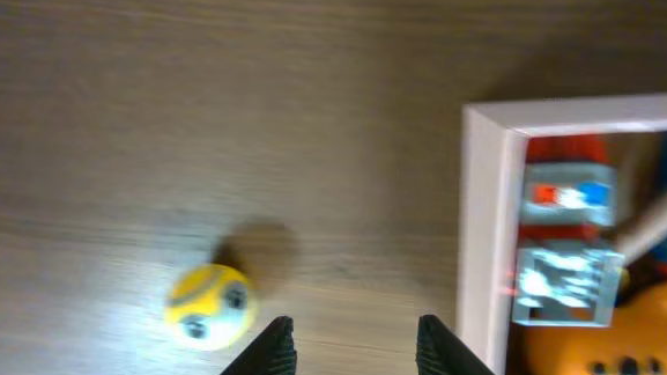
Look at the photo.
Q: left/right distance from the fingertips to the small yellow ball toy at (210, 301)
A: left 3.8 in
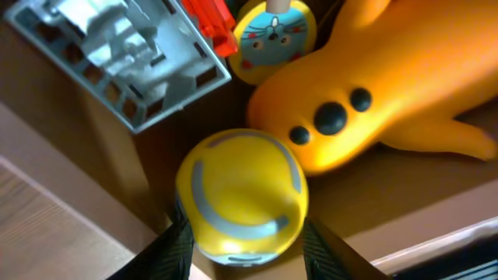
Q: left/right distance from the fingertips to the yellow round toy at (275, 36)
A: right 0.5 in
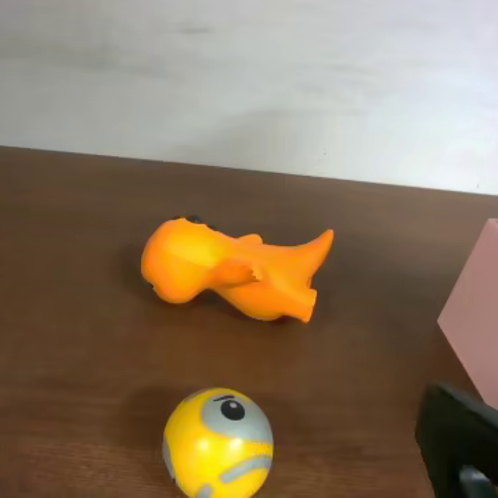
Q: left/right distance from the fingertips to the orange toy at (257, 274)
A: right 1.4 in
